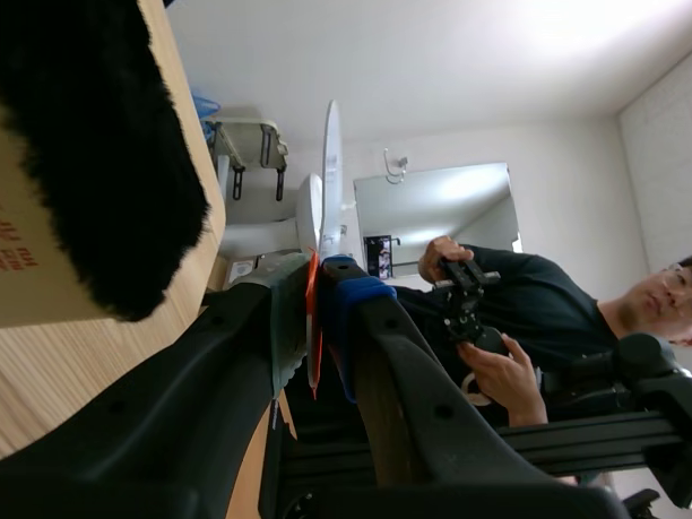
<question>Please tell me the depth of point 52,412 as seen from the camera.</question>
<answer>9.6 in</answer>
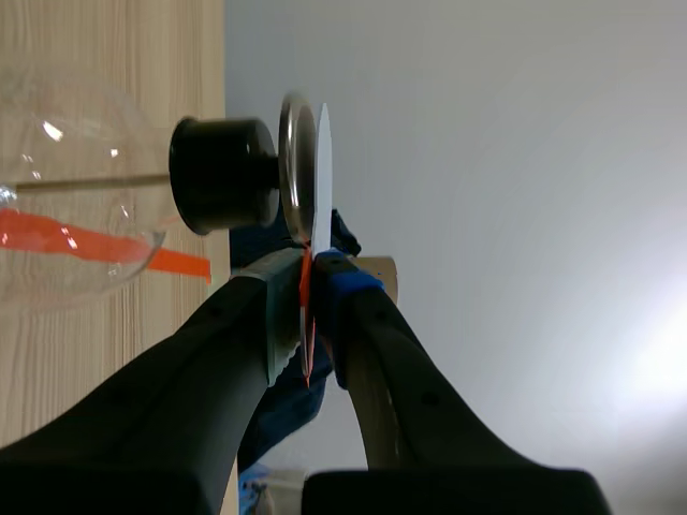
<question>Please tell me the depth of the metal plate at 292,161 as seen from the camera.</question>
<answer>4.6 in</answer>
